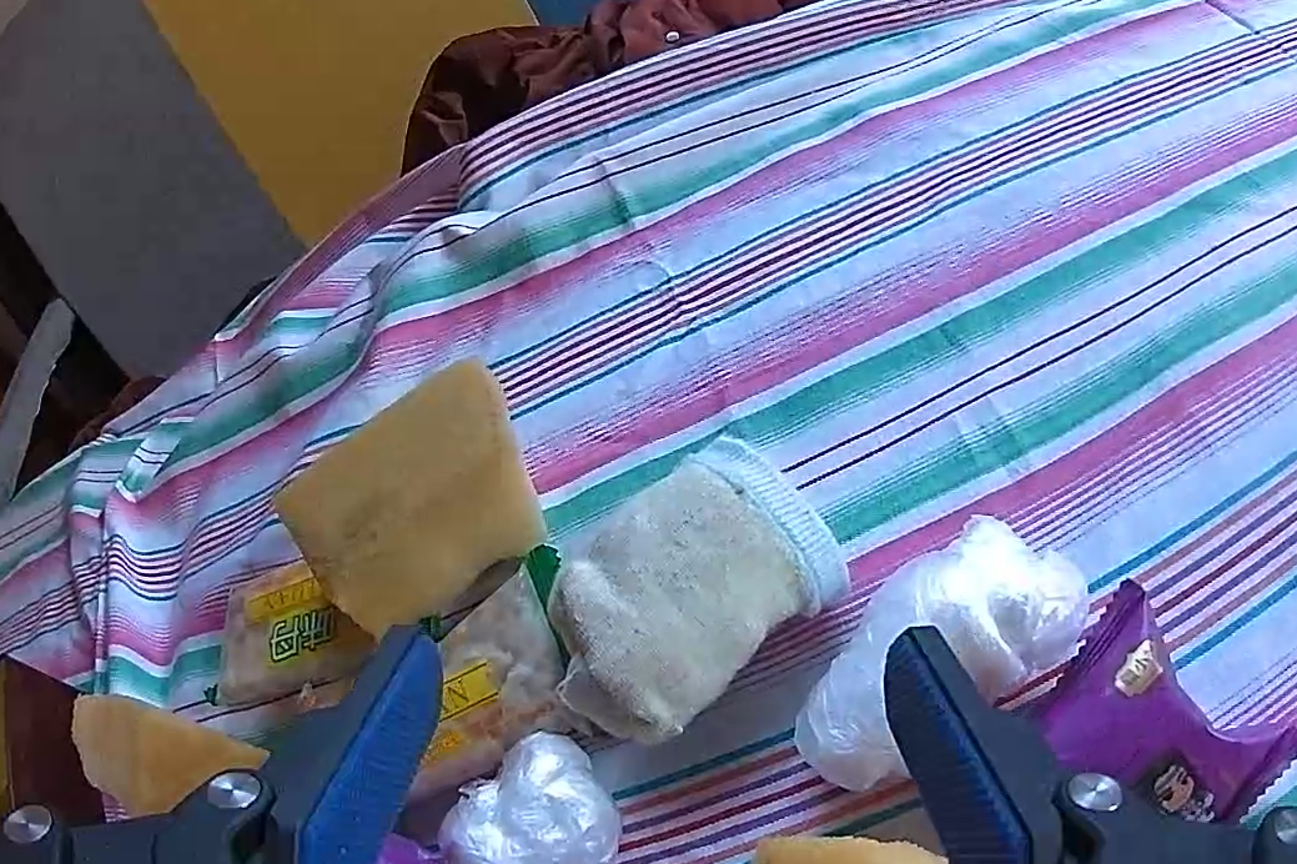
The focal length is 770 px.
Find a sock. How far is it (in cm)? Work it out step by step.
Location: (680, 582)
Opposite edges: (560, 696), (798, 493)
Size in the image = √((798 − 560)² + (696 − 493)²) = 313 px
Actual size ≈ 7.9 cm
Distance from the camera = focal length × actual size ÷ size in the image = 770 × 7.9 ÷ 313 = 19.4 cm
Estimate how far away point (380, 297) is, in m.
0.340
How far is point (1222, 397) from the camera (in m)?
0.189
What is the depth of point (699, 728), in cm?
19.9
